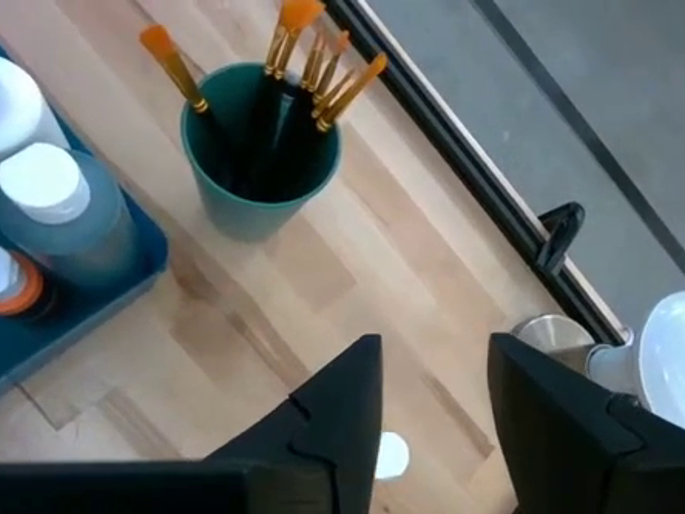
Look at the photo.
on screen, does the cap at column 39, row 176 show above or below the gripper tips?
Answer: above
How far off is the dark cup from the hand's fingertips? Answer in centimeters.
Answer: ~19.2 cm
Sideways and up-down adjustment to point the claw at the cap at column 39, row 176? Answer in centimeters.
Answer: 15.1 cm left, then 2.3 cm up
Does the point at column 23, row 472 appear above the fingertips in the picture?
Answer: no
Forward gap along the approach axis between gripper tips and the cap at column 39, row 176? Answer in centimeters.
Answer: ~9.9 cm
